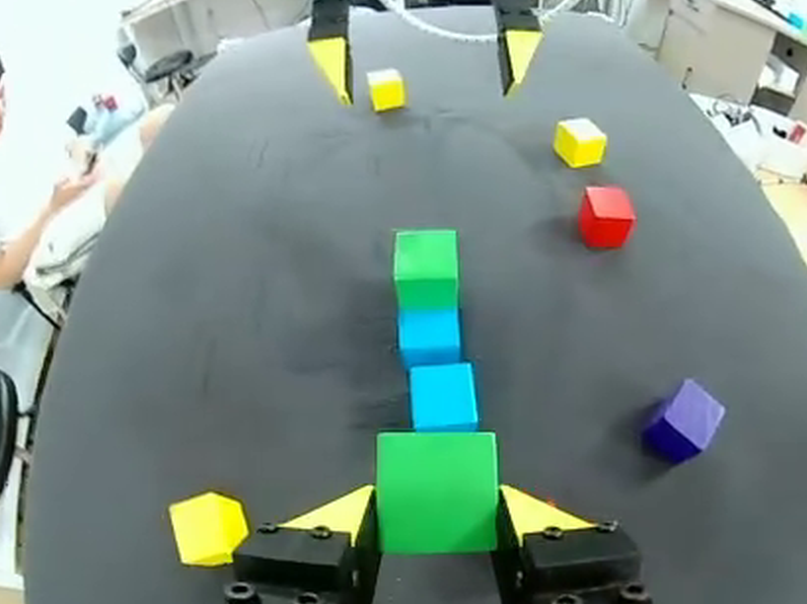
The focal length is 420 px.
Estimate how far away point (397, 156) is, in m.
0.329
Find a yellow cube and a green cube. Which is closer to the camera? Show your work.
Yellow cube: at (206, 528), depth ≈ 16.6 cm
Green cube: at (435, 486), depth ≈ 9.9 cm
Depths: 9.9 < 16.6
Closer: green cube
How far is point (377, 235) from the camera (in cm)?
28.6
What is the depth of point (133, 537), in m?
0.185
